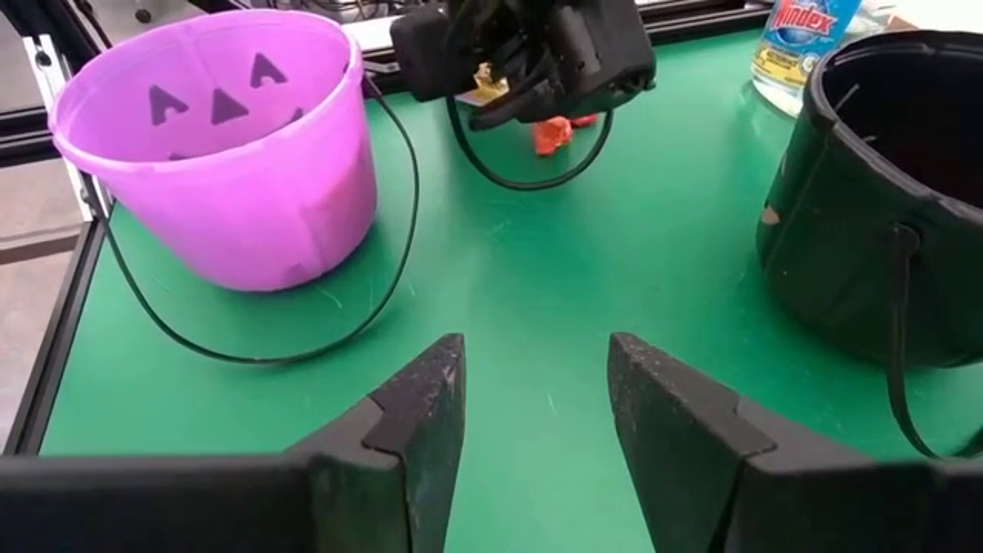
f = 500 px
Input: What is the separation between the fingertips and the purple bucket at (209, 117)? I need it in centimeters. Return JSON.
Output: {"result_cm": 38}
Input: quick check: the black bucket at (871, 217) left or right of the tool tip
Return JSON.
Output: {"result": "right"}
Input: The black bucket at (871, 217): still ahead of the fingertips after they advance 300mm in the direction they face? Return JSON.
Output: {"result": false}
